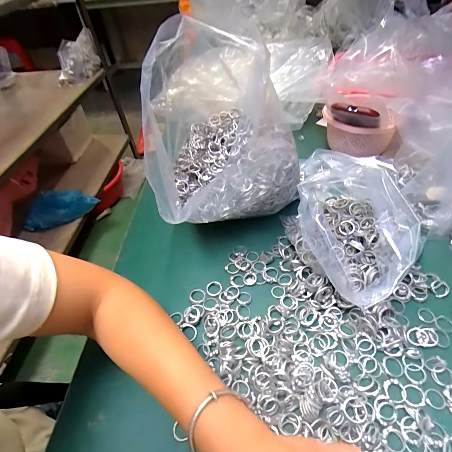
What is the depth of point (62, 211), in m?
1.18
